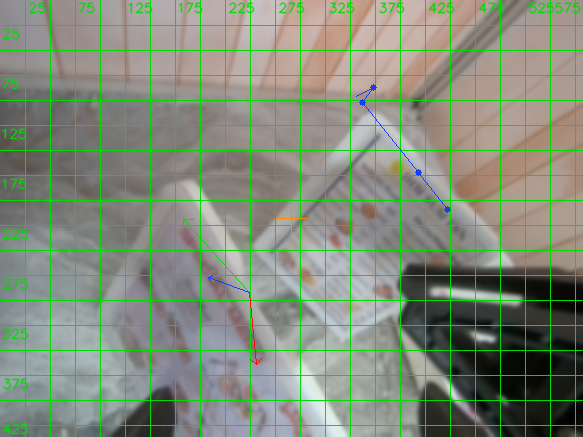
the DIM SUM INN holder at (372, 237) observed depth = 311 mm
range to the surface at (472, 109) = 640 mm
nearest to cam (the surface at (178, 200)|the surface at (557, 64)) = the surface at (178, 200)
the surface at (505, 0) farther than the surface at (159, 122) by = 139 mm
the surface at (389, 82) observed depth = 646 mm
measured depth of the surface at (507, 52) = 574 mm
